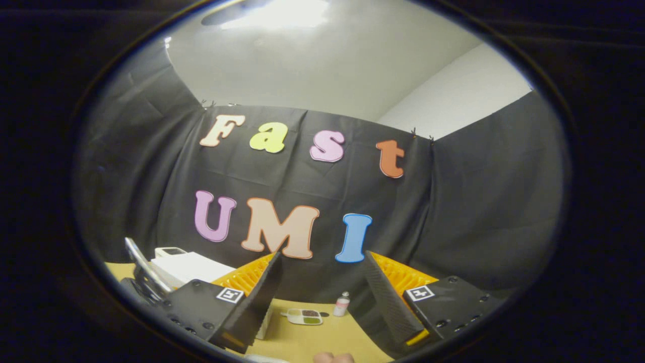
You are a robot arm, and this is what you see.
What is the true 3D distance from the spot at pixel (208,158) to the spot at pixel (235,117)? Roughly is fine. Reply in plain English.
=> Close to 0.40 m.
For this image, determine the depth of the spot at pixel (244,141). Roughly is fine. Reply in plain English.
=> About 0.88 m from the camera.
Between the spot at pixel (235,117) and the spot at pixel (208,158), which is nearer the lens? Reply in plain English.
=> Going with the spot at pixel (208,158).
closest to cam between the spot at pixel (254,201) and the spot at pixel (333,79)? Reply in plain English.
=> the spot at pixel (254,201)
